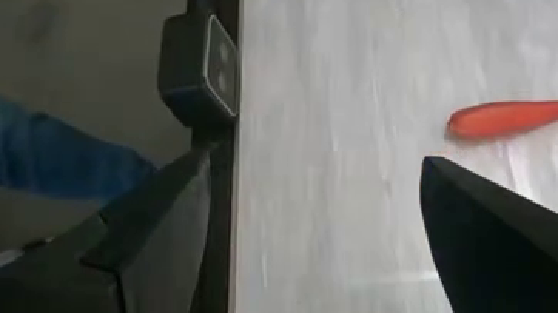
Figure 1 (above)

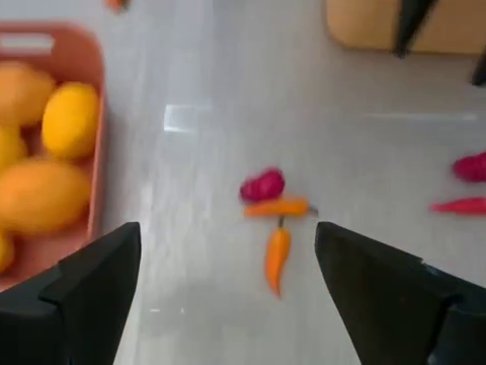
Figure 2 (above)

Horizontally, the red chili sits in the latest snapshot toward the right.
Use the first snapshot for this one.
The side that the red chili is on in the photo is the right.
